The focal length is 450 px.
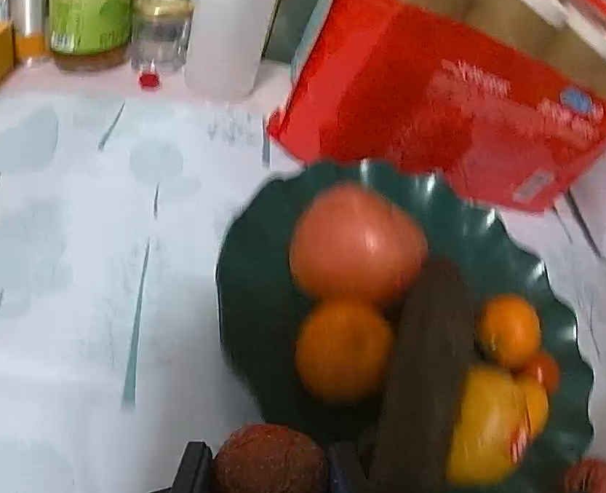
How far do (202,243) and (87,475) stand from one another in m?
0.14

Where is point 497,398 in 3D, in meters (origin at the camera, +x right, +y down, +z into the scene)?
(0.083, 0.060, 0.168)

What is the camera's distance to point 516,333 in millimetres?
226

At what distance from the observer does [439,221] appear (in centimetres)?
31.3

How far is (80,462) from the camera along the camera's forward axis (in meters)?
0.15

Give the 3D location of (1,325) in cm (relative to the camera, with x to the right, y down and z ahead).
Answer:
(-14.6, 3.2, 18.0)

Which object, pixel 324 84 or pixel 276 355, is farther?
pixel 324 84

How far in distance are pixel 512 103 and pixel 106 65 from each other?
331 millimetres

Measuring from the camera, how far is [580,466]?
0.512 ft

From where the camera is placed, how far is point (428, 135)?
30.0 centimetres

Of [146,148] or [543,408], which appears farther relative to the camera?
[146,148]

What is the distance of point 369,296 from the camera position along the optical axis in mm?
205

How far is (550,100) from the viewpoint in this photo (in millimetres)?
276

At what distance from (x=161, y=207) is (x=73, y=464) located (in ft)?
0.52

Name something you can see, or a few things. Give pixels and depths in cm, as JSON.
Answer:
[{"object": "dark green plate", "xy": [244, 295], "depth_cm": 20.9}]

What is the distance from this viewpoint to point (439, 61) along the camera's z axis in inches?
9.78

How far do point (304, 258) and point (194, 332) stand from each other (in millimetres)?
64
